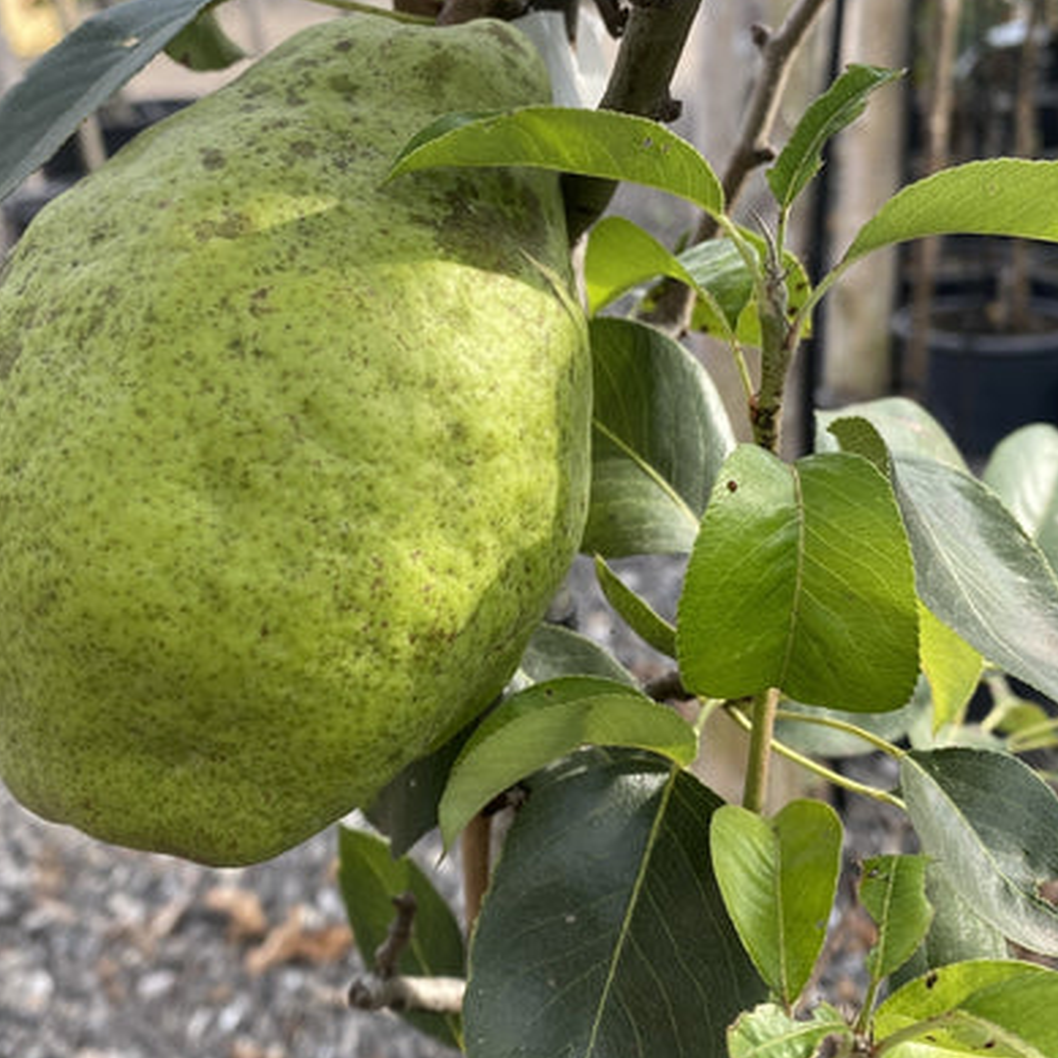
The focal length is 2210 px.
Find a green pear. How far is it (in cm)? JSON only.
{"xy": [262, 447], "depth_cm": 28.1}
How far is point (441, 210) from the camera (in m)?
0.31
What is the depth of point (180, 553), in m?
0.28
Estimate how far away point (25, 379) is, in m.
0.29
